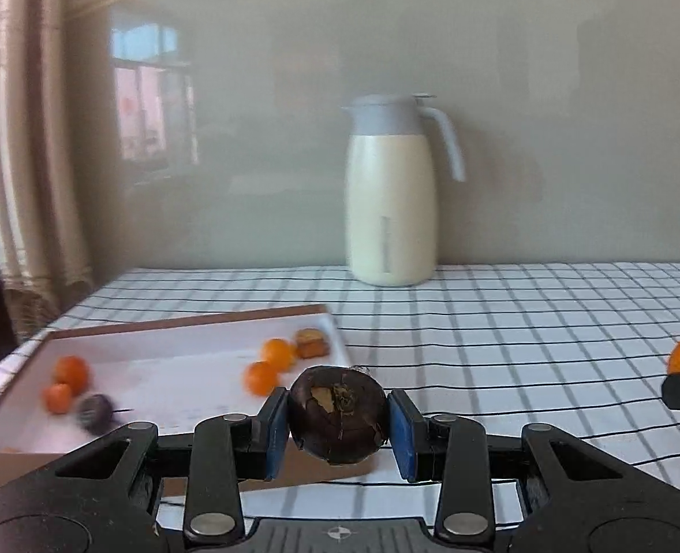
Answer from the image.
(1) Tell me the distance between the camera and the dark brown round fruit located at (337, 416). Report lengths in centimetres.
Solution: 13
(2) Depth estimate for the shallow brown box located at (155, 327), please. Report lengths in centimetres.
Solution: 44
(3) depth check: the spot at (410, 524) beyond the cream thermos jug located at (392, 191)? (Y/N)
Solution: N
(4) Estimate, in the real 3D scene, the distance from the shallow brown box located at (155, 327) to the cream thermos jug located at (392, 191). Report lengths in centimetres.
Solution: 35
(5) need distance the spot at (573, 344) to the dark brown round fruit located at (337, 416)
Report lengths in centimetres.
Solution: 40
